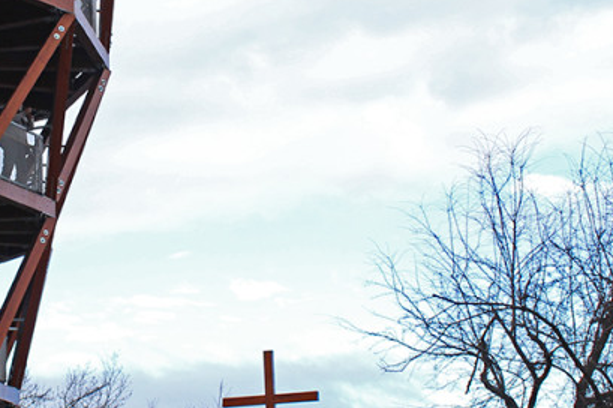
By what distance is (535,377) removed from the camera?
60.9 feet

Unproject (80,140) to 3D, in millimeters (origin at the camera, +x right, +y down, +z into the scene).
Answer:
(-4177, -1177, 23507)

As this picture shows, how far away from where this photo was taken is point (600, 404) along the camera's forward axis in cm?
1770

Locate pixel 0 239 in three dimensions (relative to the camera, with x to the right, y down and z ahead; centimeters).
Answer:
(-608, 71, 2519)

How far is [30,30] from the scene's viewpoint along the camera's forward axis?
77.1 ft

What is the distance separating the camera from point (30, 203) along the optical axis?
21937mm

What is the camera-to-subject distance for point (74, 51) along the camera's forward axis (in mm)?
24027

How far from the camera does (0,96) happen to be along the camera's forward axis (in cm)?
2703

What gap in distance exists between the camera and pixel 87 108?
23.9 metres

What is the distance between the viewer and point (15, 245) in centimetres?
2548

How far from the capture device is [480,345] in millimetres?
18662
